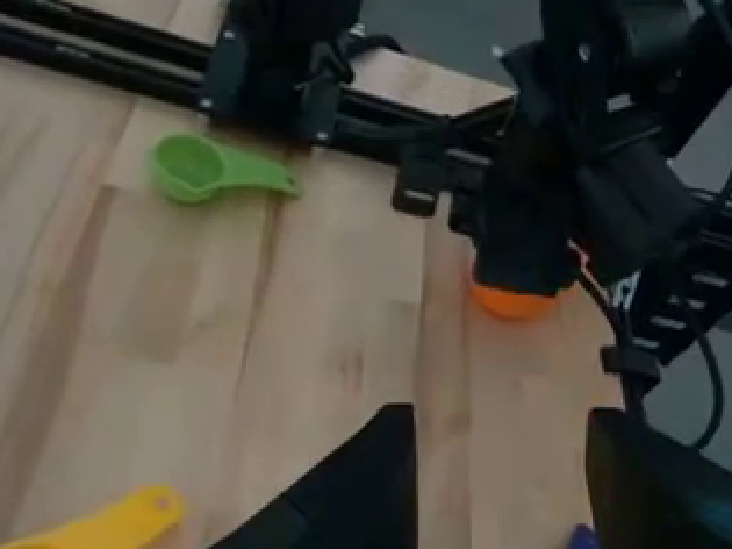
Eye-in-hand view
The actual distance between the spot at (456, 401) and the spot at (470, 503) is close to 3 inches.
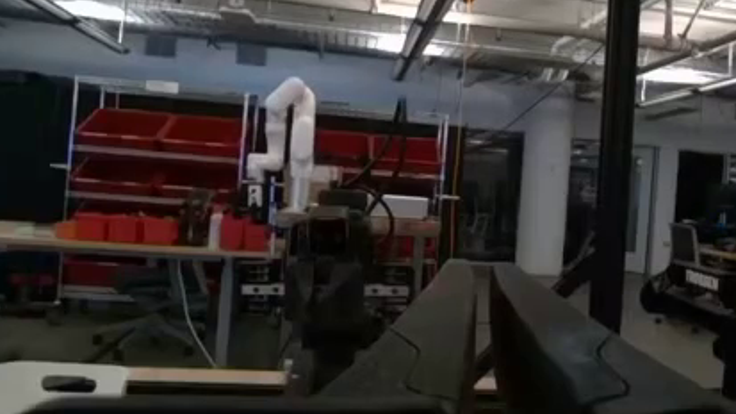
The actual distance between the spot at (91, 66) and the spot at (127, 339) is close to 94 inches.
